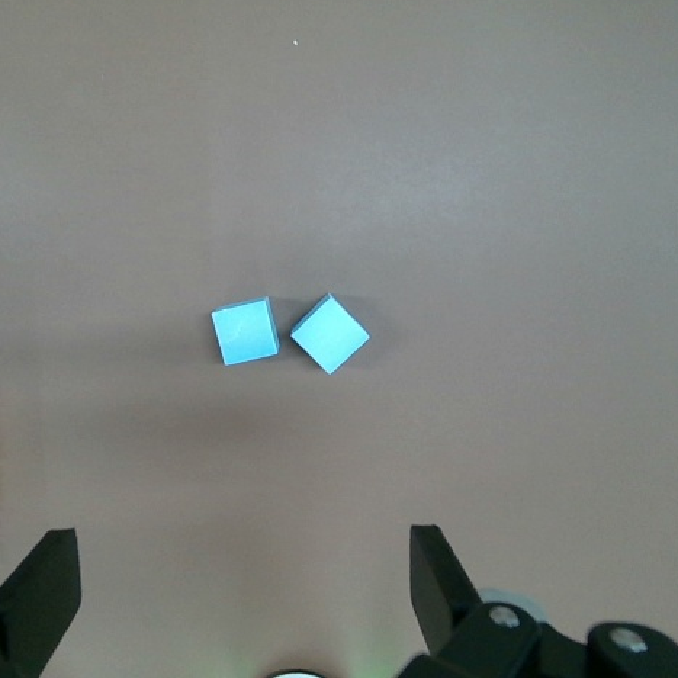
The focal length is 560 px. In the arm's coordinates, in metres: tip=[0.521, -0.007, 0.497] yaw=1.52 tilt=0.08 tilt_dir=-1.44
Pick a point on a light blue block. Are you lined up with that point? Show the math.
Light blue block: at (328, 333)
Where the gripper would land: (301, 332)
Gap right in the picture ~ 0.029 m
Gap up in the picture ~ -0.001 m
Picture right, in the arm's axes = (cos(yaw), sin(yaw)) = (cos(1.52), sin(1.52)) = (0.051, 0.999)
Picture up, in the arm's axes = (-sin(yaw), cos(yaw)) = (-0.999, 0.051)
Move = gap right * picture right + gap up * picture up = 0.029 * (0.051, 0.999) + (-0.001) * (-0.999, 0.051) = (0.002, 0.029) m
Target = tip + move = (0.521, -0.007) + (0.002, 0.029) = (0.523, 0.022) m
Distance to move = sqrt(0.002**2 + 0.029**2) = 0.029 m
Lined up (within 0.02 m)? 0.029 >= 0.02, so no
